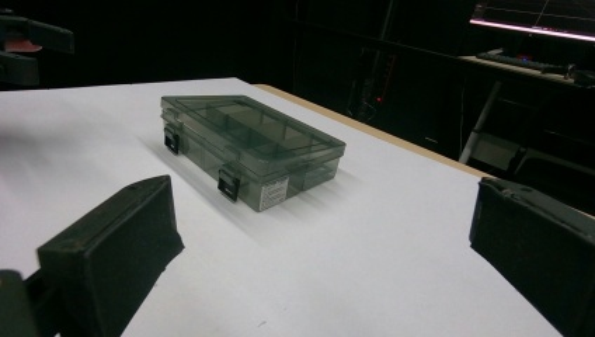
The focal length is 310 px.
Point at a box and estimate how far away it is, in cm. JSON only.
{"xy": [267, 156], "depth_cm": 27.9}
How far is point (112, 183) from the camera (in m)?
0.301
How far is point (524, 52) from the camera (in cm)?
146.9
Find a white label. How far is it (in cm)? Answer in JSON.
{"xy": [274, 193], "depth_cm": 29.6}
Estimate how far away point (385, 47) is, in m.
1.185
